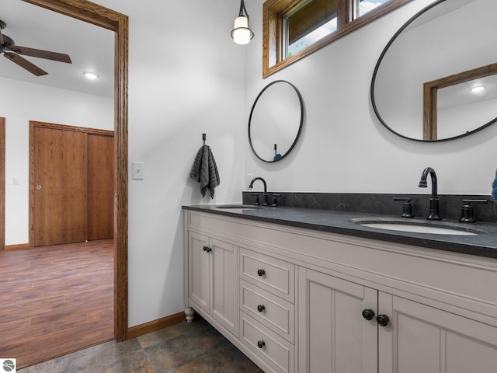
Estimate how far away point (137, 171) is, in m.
1.795
